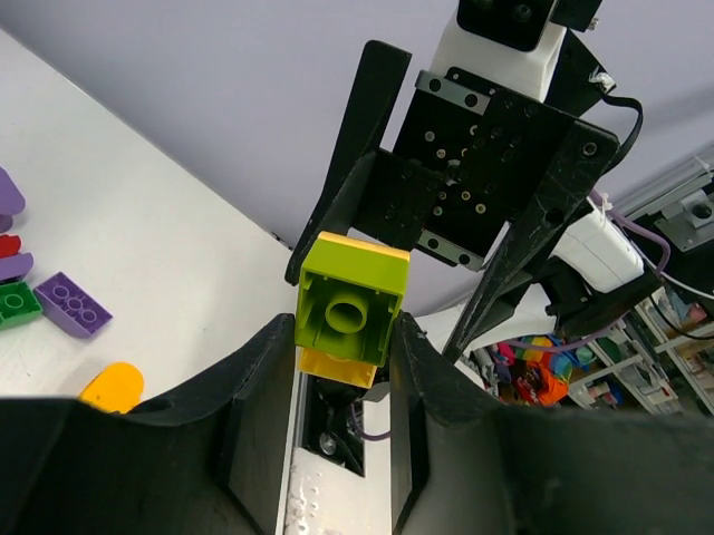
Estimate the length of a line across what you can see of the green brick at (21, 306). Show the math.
Actual size ≈ 3.6 cm
Opposite edges: (21, 282), (21, 323)
Size in the image = 323 − 282 = 41 px
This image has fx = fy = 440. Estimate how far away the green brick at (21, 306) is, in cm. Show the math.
Distance from the camera = focal length × actual size / size in the image = 440 × 3.6 / 41 = 38.6 cm
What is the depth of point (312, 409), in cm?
58.4
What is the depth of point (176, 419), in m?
0.062
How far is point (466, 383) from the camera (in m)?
0.087
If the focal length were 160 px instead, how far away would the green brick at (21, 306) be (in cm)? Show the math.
Distance from the camera = focal length × actual size / size in the image = 160 × 3.6 / 41 = 14.0 cm
